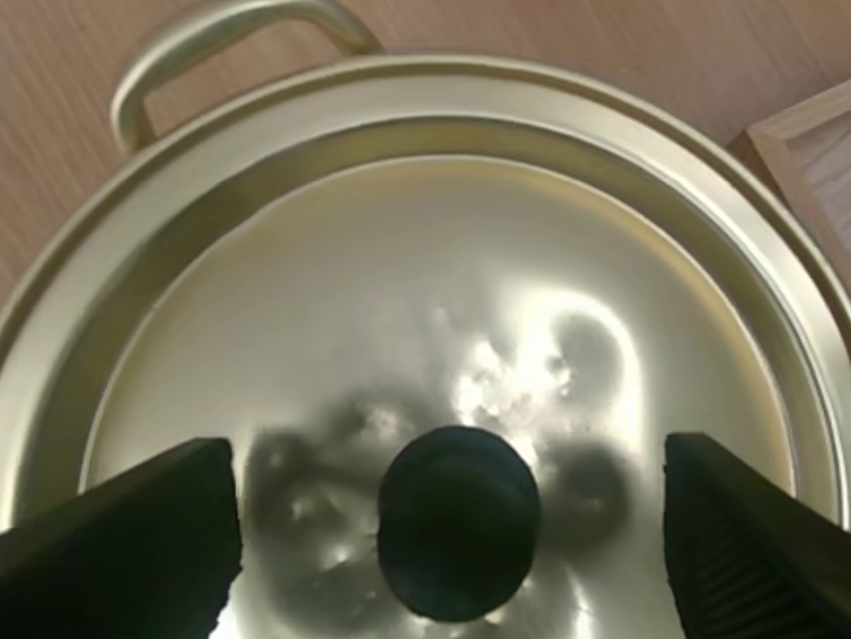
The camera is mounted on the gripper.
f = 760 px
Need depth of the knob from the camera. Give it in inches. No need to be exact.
Around 5 in.
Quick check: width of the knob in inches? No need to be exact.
Around 1 in.
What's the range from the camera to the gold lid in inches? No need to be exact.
Around 6 in.
